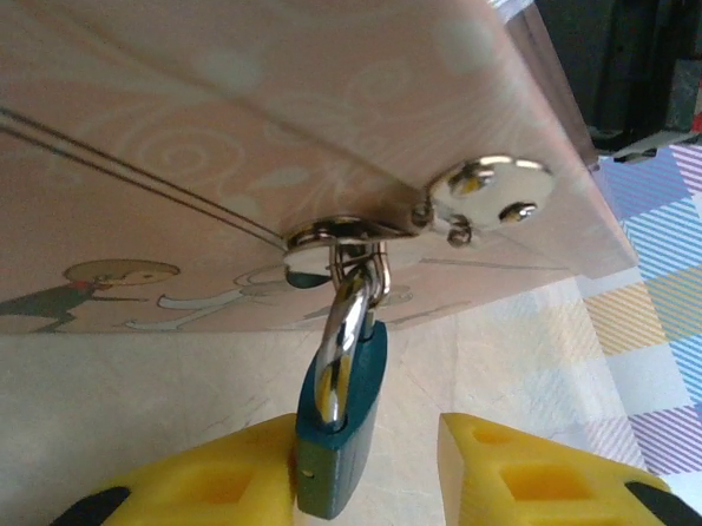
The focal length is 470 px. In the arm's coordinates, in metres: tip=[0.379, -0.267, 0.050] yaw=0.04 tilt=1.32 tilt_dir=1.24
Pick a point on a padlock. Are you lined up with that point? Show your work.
Padlock: pixel (342, 420)
Spot straight below the gripper: (263, 463)
Offset right in the image ≈ -0.022 m, after correcting for the viewing angle (in raw pixels, the point is right of the landing spot)
Offset up in the image ≈ -0.005 m, after correcting for the viewing angle (in raw pixels, the point is above the landing spot)
Image right, in the arm's axes = (cos(yaw), sin(yaw)) = (cos(0.04), sin(0.04)) = (0.999, 0.040)
Image up, in the arm's axes = (-sin(yaw), cos(yaw)) = (-0.040, 0.999)
Move = offset right * image right + offset up * image up = -0.022 * (0.999, 0.040) + (-0.005) * (-0.040, 0.999) = (-0.022, -0.006) m
Target = tip + move = (0.379, -0.267) + (-0.022, -0.006) = (0.357, -0.273) m
Length of the move = sqrt((-0.022)^2 + (-0.006)^2) = 0.023 m
Lined up (within 0.02 m)? 0.023 >= 0.02, so no
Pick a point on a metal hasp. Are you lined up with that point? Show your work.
Metal hasp: pixel (353, 231)
Spot straight below the gripper: (263, 463)
Offset right in the image ≈ -0.038 m, after correcting for the viewing angle (in raw pixels, the point is right of the landing spot)
Offset up in the image ≈ 0.015 m
Image right, in the arm's axes = (cos(yaw), sin(yaw)) = (cos(0.04), sin(0.04)) = (0.999, 0.040)
Image up, in the arm's axes = (-sin(yaw), cos(yaw)) = (-0.040, 0.999)
Move = offset right * image right + offset up * image up = -0.038 * (0.999, 0.040) + 0.015 * (-0.040, 0.999) = (-0.039, 0.013) m
Target = tip + move = (0.379, -0.267) + (-0.039, 0.013) = (0.340, -0.254) m
Length of the move = sqrt((-0.039)^2 + 0.013^2) = 0.041 m
Lined up (within 0.02 m)? 0.041 >= 0.02, so no
